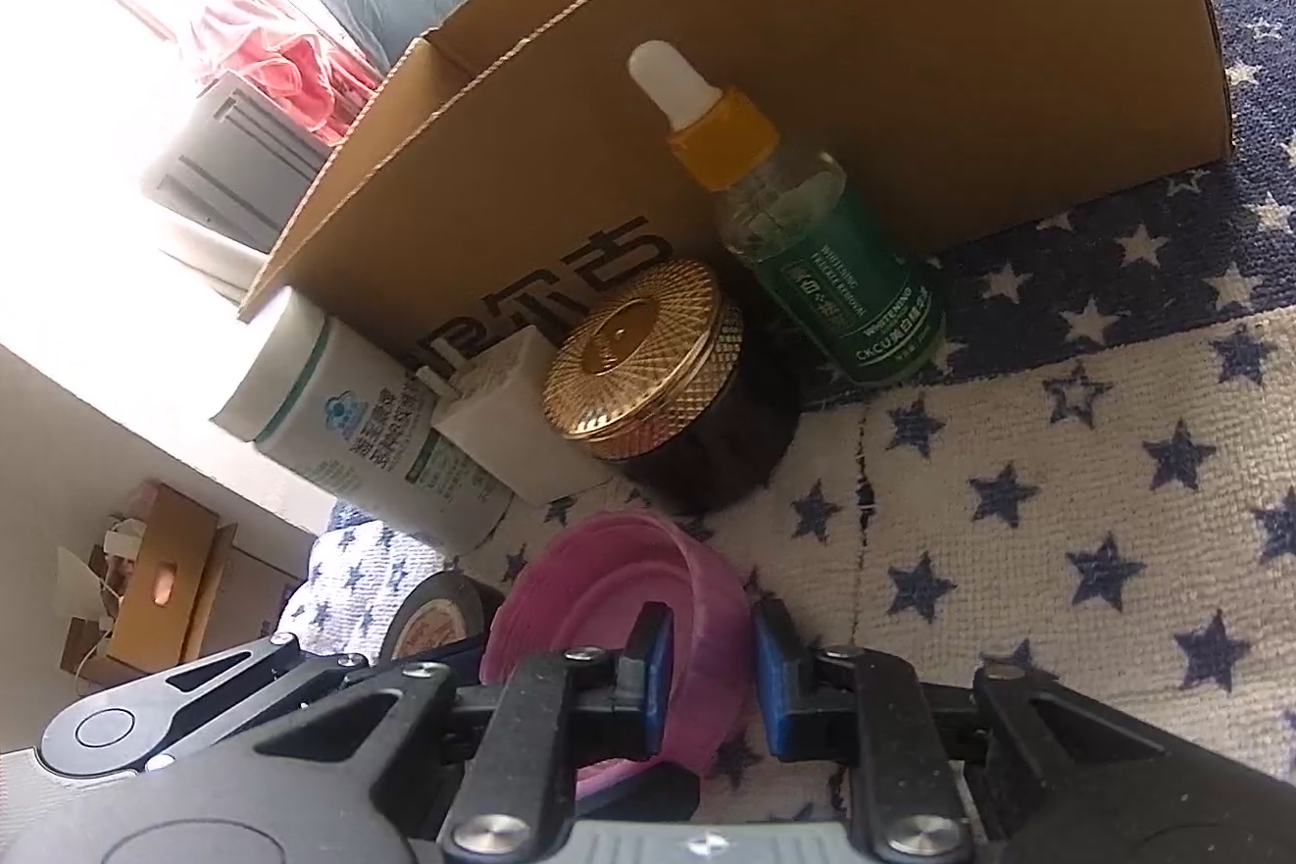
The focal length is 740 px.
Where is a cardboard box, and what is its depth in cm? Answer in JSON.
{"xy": [989, 31], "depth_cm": 14.0}
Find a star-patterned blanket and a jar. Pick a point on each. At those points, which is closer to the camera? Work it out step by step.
Star-patterned blanket: pixel (1179, 470), depth: about 13.4 cm
Jar: pixel (668, 385), depth: about 18.1 cm
Comparison: 13.4 < 18.1
Answer: star-patterned blanket
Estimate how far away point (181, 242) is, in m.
1.05
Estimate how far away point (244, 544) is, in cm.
114.6
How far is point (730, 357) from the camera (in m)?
0.19
